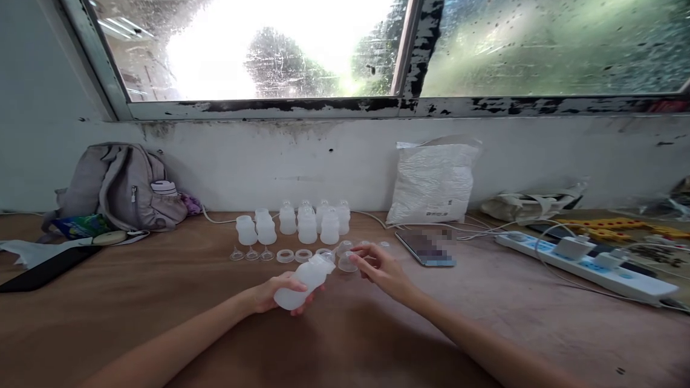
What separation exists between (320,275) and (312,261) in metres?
0.031

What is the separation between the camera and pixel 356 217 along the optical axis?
719 millimetres

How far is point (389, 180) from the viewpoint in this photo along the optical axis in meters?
0.716

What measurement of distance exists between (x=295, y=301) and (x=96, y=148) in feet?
2.658

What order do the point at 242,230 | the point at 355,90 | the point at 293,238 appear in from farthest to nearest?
the point at 355,90, the point at 293,238, the point at 242,230

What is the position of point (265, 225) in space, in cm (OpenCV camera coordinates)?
(-21.5, 11.5, 48.1)

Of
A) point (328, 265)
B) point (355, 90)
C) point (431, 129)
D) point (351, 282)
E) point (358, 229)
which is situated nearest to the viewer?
point (328, 265)

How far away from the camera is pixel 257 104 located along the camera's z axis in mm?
574

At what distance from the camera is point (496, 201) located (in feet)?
2.538

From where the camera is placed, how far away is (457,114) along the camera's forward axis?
0.762 meters

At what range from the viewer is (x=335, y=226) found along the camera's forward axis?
50.7cm

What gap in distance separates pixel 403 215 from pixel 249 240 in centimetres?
47.4

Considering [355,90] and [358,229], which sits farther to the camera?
[355,90]

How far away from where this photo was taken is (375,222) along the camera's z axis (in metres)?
0.681

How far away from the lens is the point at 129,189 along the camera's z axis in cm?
45.2

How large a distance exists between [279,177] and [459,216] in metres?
0.601

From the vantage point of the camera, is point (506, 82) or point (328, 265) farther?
point (506, 82)

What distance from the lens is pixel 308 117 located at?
2.070 feet

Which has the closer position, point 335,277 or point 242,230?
point 335,277

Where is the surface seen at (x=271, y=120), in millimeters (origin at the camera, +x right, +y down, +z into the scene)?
(-226, -299, 571)

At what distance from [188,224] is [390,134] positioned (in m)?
0.786

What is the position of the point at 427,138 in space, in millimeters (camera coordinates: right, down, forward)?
(244, -224, 686)

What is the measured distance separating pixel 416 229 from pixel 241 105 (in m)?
0.753
